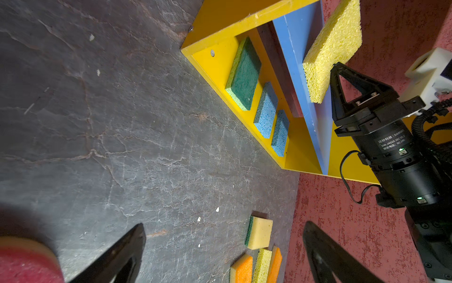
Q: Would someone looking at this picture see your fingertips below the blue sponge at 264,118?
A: Yes.
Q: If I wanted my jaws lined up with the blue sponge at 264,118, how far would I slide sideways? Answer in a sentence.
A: To line the gripper up with the blue sponge at 264,118, it needs to move 10.5 cm to the right.
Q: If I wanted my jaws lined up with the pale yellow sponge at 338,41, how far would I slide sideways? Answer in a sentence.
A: To line the gripper up with the pale yellow sponge at 338,41, it needs to move 16.2 cm to the right.
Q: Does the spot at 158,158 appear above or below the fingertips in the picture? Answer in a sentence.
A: In the picture, the spot at 158,158 is above the fingertips.
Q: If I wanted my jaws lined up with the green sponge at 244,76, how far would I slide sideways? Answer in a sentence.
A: To line the gripper up with the green sponge at 244,76, it needs to move 4.2 cm to the right.
